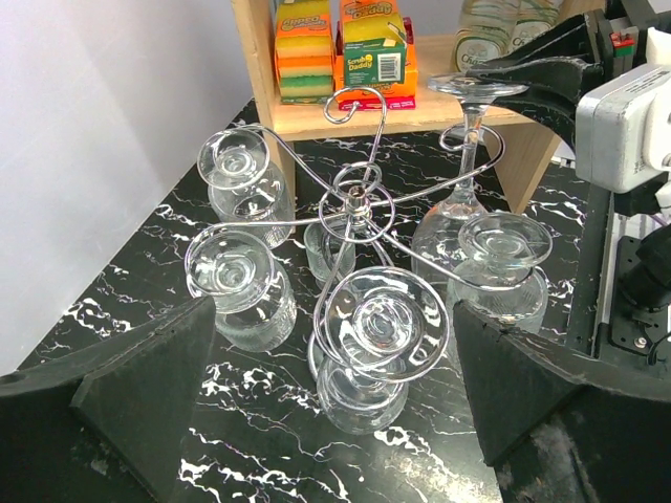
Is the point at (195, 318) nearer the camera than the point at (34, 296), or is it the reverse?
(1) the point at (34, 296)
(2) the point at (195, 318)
2
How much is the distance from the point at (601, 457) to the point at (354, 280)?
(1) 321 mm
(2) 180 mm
2
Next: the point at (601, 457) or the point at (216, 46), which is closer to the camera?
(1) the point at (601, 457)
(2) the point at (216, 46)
1
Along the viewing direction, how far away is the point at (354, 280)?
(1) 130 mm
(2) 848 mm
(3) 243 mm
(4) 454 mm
3
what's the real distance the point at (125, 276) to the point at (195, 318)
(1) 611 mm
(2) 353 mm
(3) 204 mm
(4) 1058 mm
1
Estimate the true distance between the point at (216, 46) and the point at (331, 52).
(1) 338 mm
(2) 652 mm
1
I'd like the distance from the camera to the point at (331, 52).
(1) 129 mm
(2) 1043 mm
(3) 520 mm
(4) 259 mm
3
